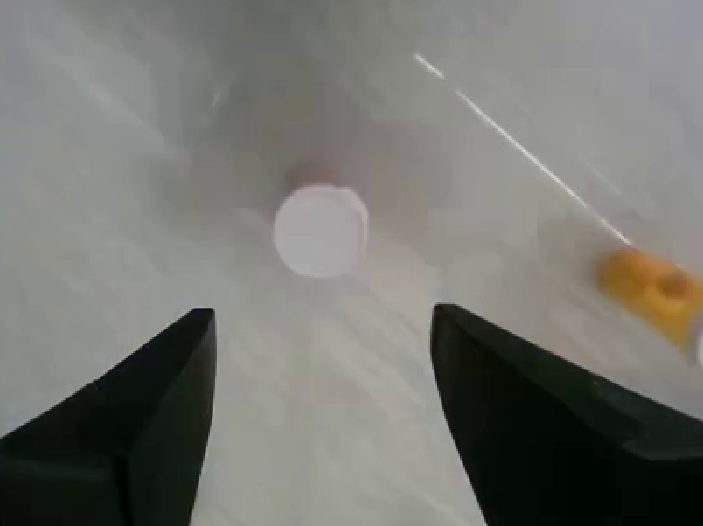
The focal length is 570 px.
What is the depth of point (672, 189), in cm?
20.8
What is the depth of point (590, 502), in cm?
6.3
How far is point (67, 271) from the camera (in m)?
0.232
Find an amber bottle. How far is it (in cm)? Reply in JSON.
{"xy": [700, 320], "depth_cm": 16.3}
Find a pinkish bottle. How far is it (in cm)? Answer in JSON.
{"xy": [320, 229], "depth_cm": 15.6}
